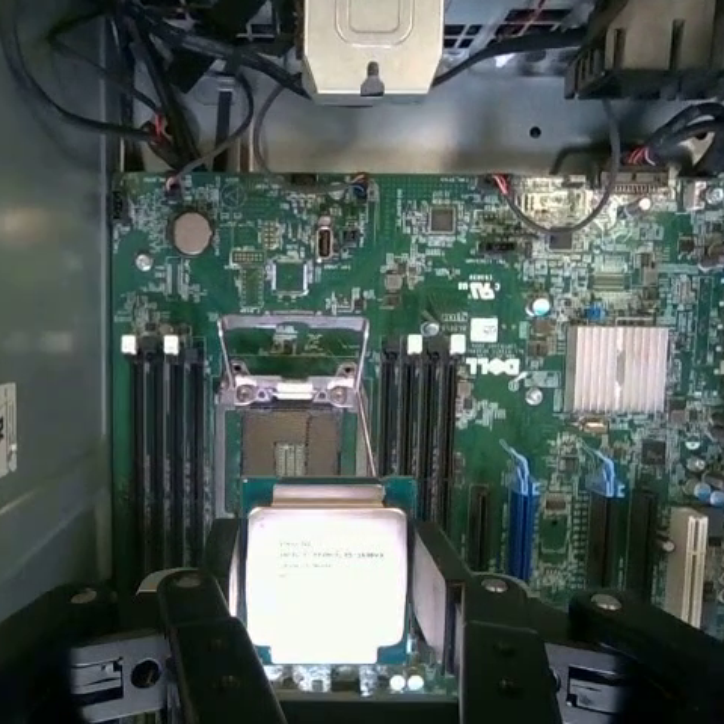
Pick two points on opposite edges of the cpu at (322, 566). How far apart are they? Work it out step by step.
Real size ≈ 4.3 cm
Endpoints: (322, 483), (322, 662)
Size in the image = 662 - 483 = 179 px
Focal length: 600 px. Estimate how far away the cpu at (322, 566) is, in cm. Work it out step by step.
Distance = focal length · real size / size in the image = 600 · 4.3 / 179 = 14.4 cm
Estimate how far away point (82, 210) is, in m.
0.261
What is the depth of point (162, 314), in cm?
29.6
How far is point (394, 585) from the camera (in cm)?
14.1
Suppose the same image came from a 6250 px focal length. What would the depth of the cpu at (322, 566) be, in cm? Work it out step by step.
Distance = focal length · real size / size in the image = 6250 · 4.3 / 179 = 150.1 cm
